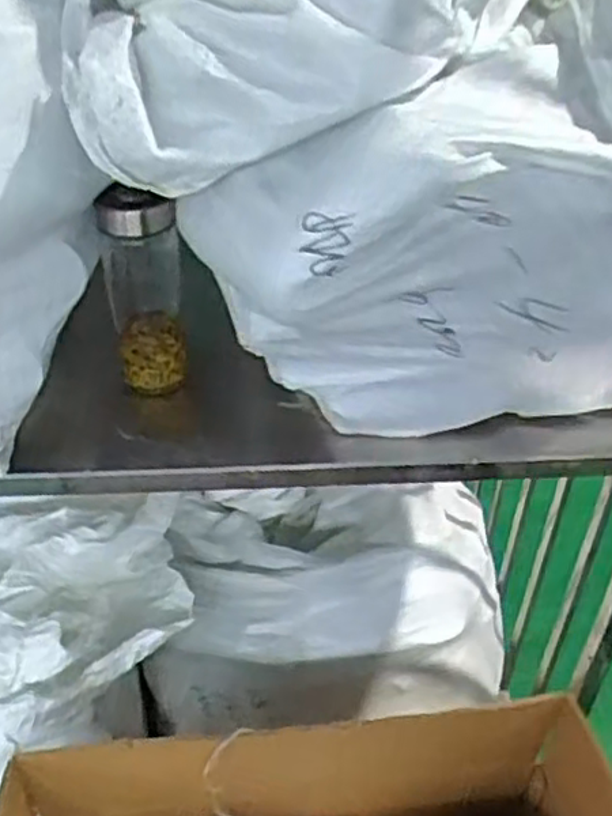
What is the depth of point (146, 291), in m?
0.75
